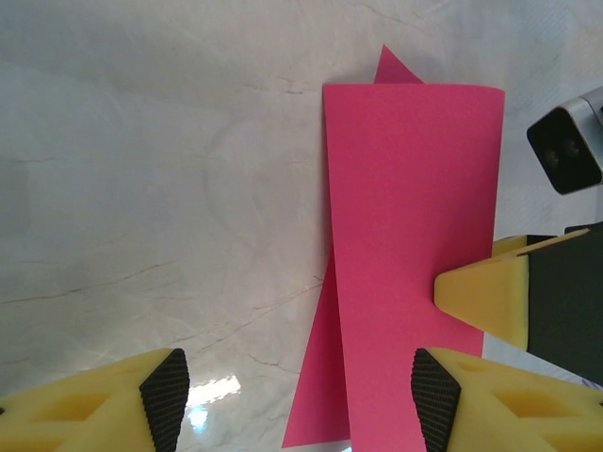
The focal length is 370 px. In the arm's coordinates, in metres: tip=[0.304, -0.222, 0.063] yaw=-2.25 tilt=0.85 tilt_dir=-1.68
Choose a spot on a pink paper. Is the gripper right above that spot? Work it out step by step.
Pink paper: at (413, 150)
Where the gripper would land: (206, 327)
Gap right in the image ≈ 0.090 m
Gap up in the image ≈ 0.066 m
Image right, in the arm's axes = (cos(yaw), sin(yaw)) = (cos(-2.25), sin(-2.25)) = (-0.628, -0.778)
Image up, in the arm's axes = (-sin(yaw), cos(yaw)) = (0.778, -0.628)
Move = gap right * image right + gap up * image up = 0.090 * (-0.628, -0.778) + 0.066 * (0.778, -0.628) = (-0.005, -0.111) m
Target = tip + move = (0.304, -0.222) + (-0.005, -0.111) = (0.299, -0.333) m
Length of the move = sqrt((-0.005)^2 + (-0.111)^2) = 0.111 m
Lined up (within 0.02 m)? 0.111 >= 0.02, so no
